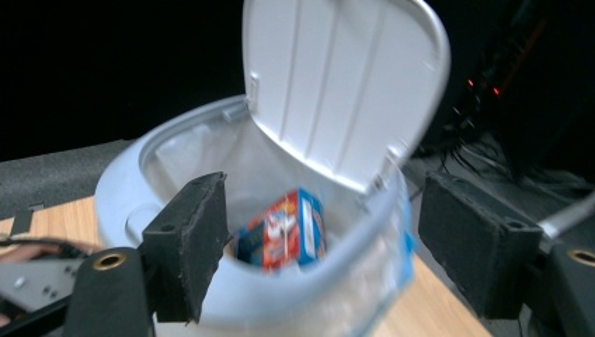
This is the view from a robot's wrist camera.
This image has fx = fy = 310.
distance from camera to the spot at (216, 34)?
1.27 m
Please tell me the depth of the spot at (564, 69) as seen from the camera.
1.34 m
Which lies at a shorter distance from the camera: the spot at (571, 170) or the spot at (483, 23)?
The spot at (483, 23)
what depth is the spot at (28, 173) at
1.31 m
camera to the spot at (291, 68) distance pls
0.25 m
